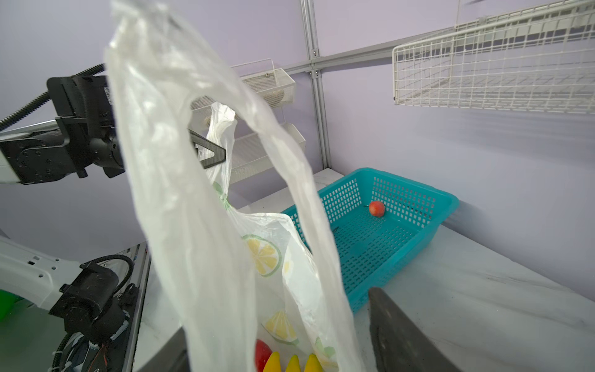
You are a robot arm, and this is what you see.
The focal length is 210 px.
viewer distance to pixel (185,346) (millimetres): 63
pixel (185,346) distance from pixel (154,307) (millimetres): 562
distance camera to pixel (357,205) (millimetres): 622
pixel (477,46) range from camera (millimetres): 344
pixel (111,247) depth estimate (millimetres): 683
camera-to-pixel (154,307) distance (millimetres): 484
